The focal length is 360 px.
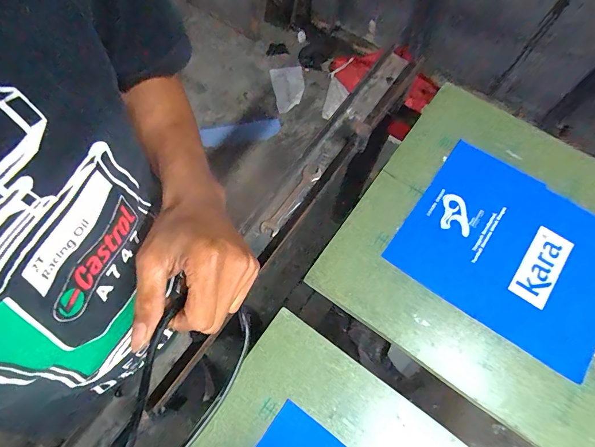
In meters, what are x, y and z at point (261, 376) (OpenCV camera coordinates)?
(-0.050, 0.206, 0.480)

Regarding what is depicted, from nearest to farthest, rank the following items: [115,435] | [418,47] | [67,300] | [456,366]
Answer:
[67,300]
[115,435]
[456,366]
[418,47]

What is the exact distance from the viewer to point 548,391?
1.636ft

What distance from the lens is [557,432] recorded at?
47.7 centimetres

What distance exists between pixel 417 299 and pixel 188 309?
39.2 cm

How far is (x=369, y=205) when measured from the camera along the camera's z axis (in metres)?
0.586

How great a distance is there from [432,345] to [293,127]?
1.186 meters

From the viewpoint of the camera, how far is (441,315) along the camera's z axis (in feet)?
1.716

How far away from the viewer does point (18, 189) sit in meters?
0.183

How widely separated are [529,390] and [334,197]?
375 millimetres

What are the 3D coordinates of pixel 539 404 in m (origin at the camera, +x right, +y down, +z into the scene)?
(0.318, 0.239, 0.492)

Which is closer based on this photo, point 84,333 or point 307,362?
point 84,333

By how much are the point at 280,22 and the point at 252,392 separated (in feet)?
5.650

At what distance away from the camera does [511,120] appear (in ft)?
2.167

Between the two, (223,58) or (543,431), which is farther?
(223,58)

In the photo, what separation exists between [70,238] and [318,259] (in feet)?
1.198

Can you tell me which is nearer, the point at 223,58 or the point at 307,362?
the point at 307,362

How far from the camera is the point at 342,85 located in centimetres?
158.7

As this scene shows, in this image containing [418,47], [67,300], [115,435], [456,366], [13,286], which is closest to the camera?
[13,286]

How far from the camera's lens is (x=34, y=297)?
0.210m

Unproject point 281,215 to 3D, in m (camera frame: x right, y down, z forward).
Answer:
(-0.026, -0.012, 0.560)

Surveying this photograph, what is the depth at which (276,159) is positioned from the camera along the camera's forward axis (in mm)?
1526

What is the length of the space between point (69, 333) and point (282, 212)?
361mm
